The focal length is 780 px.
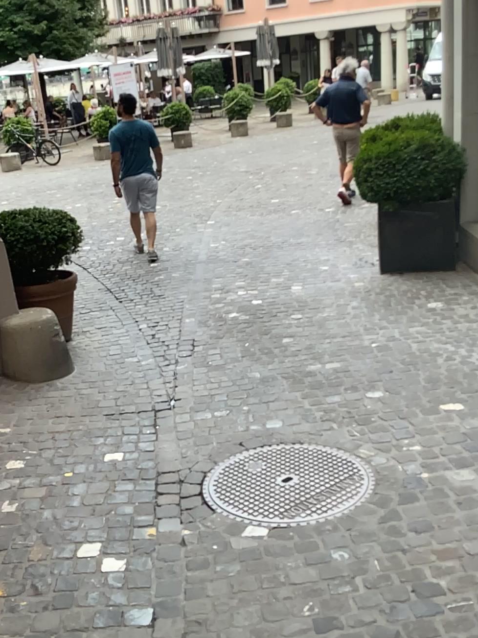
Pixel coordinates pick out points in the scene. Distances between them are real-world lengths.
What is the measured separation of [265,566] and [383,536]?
1.46ft

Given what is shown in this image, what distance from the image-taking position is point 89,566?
2.84m

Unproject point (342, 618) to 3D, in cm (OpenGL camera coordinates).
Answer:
(32, -93, -246)

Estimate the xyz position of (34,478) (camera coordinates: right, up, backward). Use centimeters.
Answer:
(-93, -73, -352)

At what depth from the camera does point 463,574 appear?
2.59 meters

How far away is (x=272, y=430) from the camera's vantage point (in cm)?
387

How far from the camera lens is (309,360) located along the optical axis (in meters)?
4.72

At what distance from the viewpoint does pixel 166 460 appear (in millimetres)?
3666

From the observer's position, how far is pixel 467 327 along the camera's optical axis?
16.2 feet

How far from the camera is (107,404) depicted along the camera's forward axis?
4.37m

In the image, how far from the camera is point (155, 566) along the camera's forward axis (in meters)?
2.83

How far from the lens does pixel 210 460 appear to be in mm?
3632

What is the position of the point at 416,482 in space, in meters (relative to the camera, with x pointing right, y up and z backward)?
(0.72, -0.66, -3.23)
